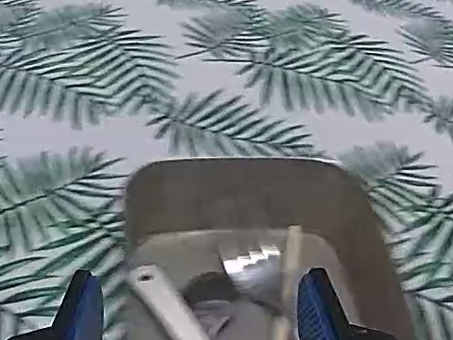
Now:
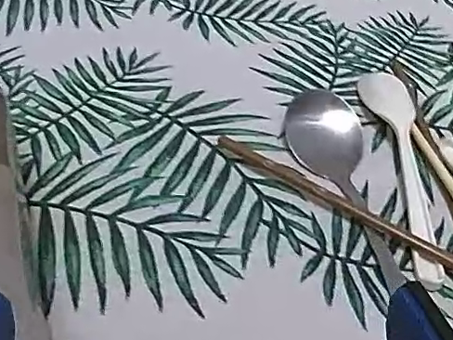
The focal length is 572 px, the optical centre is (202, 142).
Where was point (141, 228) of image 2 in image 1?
[439, 305]
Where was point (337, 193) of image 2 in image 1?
out of view
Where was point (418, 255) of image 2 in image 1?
out of view
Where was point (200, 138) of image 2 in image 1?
out of view
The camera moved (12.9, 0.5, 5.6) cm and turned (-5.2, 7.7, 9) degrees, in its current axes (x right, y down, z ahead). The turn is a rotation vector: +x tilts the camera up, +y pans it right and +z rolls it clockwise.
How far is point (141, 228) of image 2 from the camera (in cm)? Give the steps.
In image 1: (439, 305)
Lens distortion: too large to triangulate
Estimated depth ≈ 25.5 cm
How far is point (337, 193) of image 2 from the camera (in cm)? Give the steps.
In image 1: out of view, so can't triangulate
Estimated depth ≈ 27.7 cm
